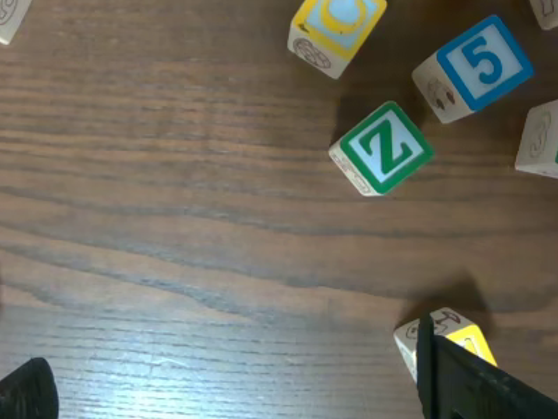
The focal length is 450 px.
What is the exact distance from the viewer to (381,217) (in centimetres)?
22.8

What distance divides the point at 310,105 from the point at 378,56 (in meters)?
0.04

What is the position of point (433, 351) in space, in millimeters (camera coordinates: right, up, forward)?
(29, -27, 91)

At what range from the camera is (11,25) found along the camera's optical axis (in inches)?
8.33

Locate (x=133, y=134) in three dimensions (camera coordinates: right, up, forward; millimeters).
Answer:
(-73, 37, 221)

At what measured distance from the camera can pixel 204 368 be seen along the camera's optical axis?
0.23 metres

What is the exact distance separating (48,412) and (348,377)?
17.1 cm

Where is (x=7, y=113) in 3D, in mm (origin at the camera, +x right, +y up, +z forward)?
(-139, 49, 217)

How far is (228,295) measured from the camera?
22.5cm

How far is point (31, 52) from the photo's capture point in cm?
21.7

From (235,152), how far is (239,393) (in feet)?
0.40

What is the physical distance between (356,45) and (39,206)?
17.0 centimetres

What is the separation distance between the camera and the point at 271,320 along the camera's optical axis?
226 mm

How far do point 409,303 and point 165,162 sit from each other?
5.47 inches

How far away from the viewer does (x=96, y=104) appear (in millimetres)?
219

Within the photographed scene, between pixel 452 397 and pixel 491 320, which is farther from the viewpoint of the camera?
pixel 491 320

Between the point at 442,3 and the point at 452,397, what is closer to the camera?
the point at 452,397

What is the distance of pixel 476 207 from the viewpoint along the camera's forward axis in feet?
0.75

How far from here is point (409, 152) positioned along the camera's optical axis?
0.20 m
